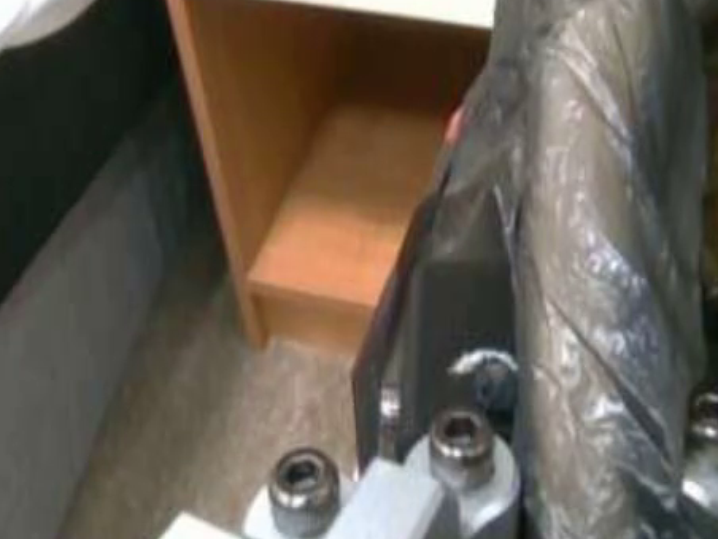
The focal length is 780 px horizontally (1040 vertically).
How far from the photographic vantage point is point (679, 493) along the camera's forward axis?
97 millimetres

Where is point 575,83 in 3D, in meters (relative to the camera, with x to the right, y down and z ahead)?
(0.031, -0.020, 0.108)

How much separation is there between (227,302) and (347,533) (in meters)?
0.628

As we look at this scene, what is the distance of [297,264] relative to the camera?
63.2 centimetres

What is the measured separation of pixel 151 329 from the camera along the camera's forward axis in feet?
2.289

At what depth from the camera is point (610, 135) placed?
0.105 metres

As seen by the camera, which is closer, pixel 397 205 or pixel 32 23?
pixel 32 23

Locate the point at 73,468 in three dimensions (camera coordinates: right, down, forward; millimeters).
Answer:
(-209, 111, 607)

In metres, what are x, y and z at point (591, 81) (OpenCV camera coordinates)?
(0.033, -0.020, 0.108)

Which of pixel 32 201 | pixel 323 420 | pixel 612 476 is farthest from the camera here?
pixel 323 420

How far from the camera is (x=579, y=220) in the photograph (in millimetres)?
103

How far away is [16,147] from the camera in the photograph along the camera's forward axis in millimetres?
457

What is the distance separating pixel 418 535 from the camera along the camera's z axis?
8.6 centimetres

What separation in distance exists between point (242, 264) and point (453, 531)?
1.773 feet

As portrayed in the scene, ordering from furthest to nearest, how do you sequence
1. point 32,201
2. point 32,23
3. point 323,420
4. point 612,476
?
point 323,420 → point 32,201 → point 32,23 → point 612,476

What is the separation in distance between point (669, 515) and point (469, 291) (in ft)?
0.136

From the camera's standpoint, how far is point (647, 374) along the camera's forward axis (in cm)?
9.9

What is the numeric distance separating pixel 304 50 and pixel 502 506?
1.997 ft

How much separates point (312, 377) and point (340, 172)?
0.451ft

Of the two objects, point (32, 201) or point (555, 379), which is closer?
point (555, 379)

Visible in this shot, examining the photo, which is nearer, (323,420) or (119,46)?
(119,46)

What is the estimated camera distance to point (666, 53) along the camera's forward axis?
0.363 ft

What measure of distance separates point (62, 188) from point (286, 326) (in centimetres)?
21.4
